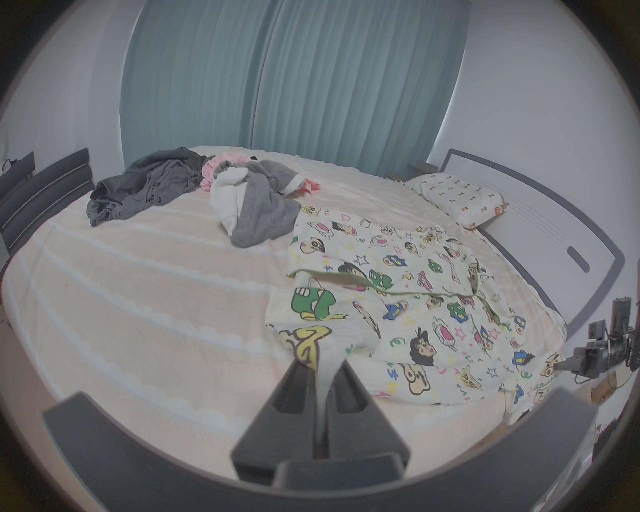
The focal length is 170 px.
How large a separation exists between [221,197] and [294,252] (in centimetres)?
16.7

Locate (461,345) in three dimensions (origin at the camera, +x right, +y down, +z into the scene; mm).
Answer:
(221, 139, 201)

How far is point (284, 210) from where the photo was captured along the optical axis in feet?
1.13

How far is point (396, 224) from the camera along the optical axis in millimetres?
494

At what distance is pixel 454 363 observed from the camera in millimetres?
176

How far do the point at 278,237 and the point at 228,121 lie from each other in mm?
1540

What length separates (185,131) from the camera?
111.3 centimetres

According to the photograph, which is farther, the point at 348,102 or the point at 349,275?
the point at 348,102

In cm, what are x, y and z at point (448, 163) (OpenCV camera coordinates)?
(106.5, -76.1, 111.0)

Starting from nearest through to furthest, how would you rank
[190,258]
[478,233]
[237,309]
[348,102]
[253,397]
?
[253,397], [237,309], [190,258], [478,233], [348,102]

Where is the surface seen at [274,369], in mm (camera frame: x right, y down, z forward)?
(-43, 108, 144)

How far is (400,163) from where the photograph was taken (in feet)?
4.97

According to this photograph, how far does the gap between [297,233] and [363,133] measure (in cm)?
147.5

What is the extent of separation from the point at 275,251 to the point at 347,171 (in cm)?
95.8

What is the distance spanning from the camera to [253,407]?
113 millimetres

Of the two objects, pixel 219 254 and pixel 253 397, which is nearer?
pixel 253 397

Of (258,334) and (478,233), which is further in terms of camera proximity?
(478,233)

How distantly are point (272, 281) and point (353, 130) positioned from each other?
157.3cm

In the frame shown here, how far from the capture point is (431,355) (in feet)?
0.60

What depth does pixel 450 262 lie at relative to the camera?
14.73 inches

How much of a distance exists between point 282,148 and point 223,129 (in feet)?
1.86

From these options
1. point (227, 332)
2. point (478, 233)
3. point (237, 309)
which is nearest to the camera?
point (227, 332)

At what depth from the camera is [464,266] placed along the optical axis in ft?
1.24
